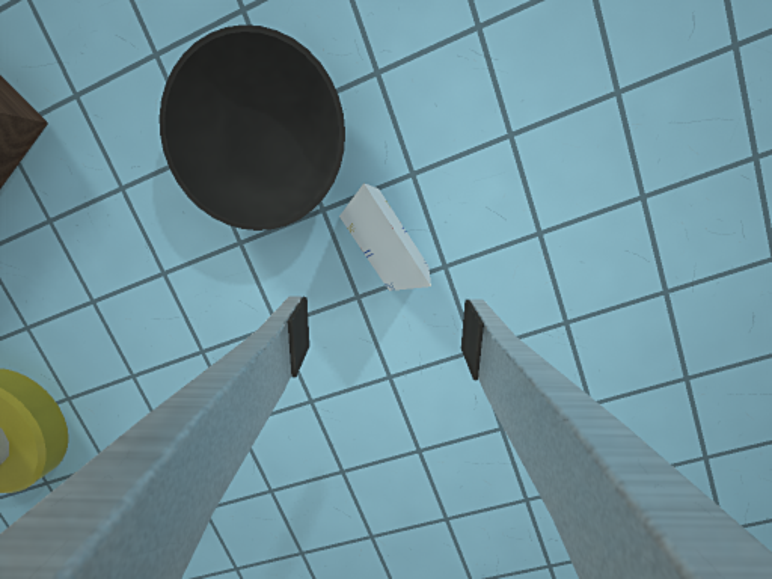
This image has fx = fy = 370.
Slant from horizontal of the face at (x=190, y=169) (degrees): 60
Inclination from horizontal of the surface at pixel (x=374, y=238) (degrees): 64
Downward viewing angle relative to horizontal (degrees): 76
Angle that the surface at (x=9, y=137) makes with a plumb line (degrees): 0
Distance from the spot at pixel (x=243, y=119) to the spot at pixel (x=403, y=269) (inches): 5
